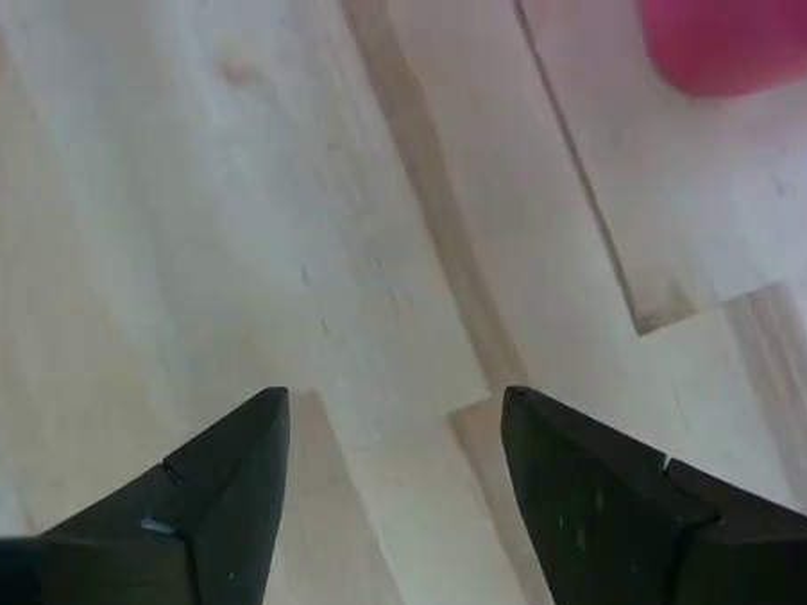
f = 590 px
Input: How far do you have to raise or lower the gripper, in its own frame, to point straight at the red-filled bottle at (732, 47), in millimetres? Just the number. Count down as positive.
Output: -68
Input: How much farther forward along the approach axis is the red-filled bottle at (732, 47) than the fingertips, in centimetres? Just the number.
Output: 4.7
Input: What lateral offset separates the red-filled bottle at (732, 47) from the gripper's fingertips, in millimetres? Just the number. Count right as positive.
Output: +74
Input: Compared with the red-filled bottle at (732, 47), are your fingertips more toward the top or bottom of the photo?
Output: bottom
